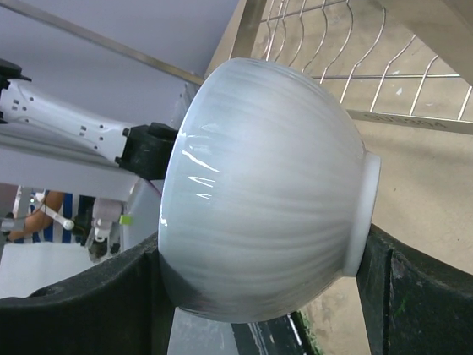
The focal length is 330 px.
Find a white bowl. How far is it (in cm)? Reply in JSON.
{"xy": [273, 177], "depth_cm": 10.2}
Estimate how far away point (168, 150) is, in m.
0.520
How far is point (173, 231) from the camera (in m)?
0.104
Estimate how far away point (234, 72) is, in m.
0.117
